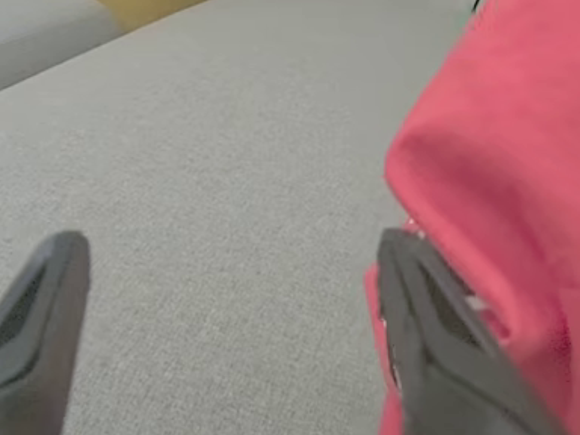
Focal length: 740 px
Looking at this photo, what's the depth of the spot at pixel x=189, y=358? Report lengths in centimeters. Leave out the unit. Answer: 40.1
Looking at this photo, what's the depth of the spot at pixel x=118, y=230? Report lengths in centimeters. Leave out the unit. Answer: 48.3
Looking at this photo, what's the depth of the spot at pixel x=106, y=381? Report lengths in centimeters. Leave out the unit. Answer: 38.4
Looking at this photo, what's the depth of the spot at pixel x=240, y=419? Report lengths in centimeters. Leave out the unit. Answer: 37.7
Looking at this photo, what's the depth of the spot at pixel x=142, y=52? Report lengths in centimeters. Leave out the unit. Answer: 80.8
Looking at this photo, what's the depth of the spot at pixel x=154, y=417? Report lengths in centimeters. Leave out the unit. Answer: 37.3
